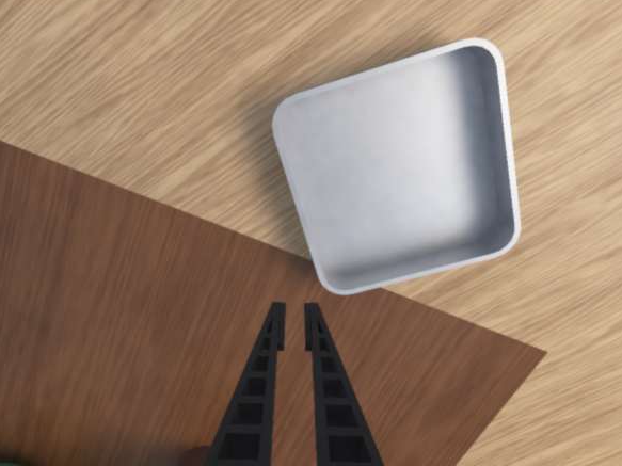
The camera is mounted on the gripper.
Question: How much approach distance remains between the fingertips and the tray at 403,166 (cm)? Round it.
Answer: 9 centimetres

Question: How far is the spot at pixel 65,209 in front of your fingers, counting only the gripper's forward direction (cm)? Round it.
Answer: 9 centimetres

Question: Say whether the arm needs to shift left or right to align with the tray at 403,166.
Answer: right

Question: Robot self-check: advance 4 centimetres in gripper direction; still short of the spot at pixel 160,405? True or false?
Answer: true

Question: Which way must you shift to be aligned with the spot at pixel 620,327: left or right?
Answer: right

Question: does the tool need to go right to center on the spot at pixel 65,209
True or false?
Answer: false

